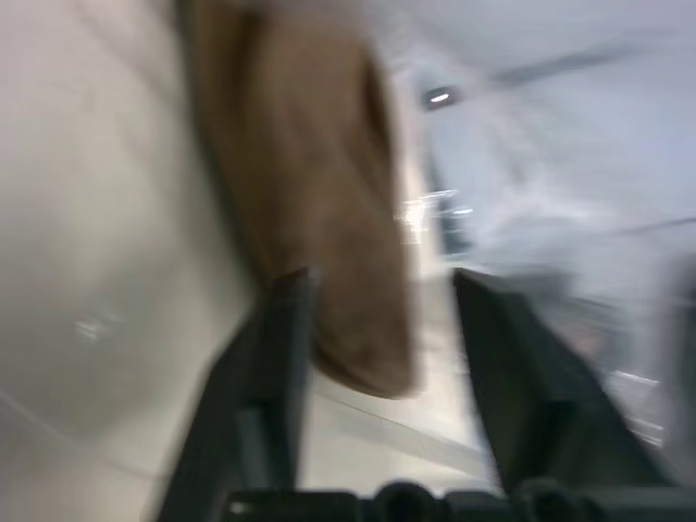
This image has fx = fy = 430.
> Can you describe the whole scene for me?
Two dark gripper fingers reach in from the bottom of a blurry view, with a soft-looking brown item extending down from the top towards the space between them. To the left is a pale, slightly shiny surface, and to the right is a pile of clear or whitish, plastic-looking material with bright reflections.
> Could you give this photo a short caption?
Brown item near dark gripper fingers
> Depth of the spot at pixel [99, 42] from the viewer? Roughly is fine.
0.14 meters
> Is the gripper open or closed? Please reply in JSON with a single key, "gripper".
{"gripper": "open"}
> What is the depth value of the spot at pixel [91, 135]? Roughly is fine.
0.13 meters
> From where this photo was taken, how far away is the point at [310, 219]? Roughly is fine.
0.17 meters
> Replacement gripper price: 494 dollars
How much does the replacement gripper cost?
The replacement gripper costs 494 dollars.
